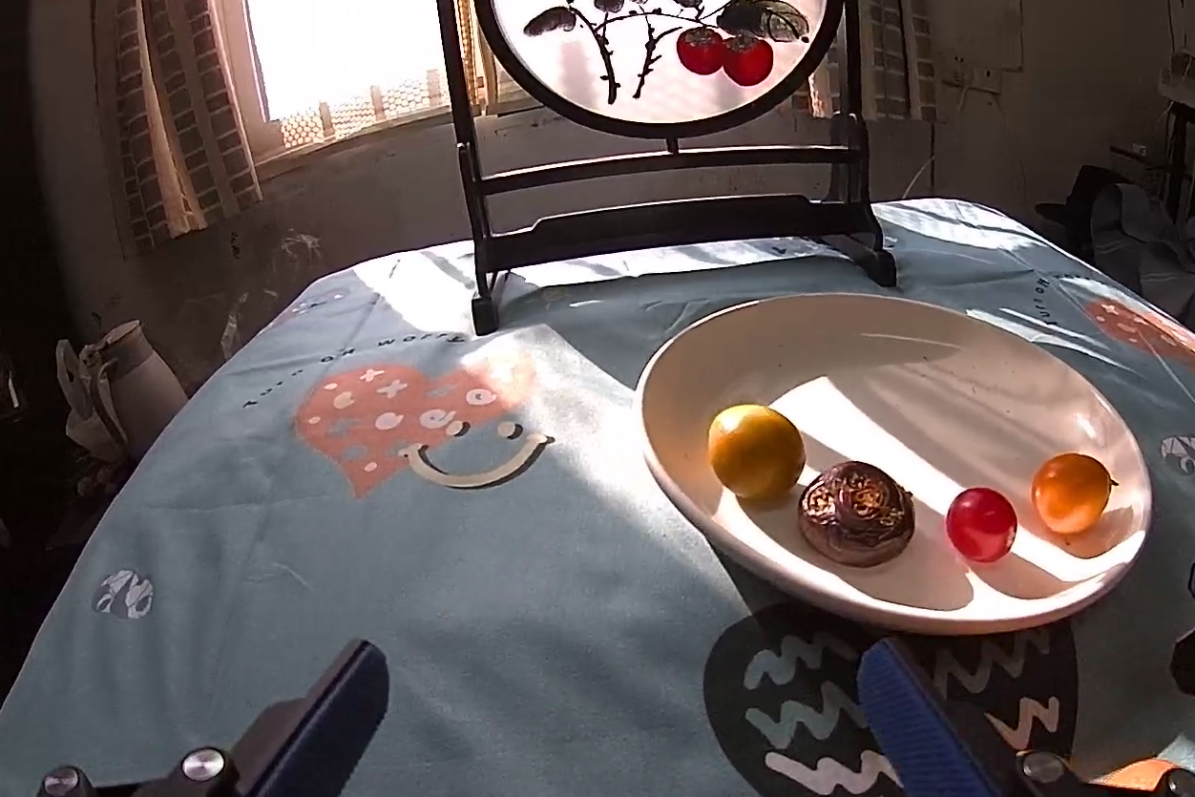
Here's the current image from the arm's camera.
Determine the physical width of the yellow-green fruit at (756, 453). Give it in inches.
1.5 in.
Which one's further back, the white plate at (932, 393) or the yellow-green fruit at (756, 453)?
The white plate.
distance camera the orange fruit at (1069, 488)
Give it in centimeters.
19.0 cm.
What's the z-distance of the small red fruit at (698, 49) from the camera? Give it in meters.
0.385 m.
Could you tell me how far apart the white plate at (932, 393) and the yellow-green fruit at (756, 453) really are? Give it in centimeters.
14.8 cm.
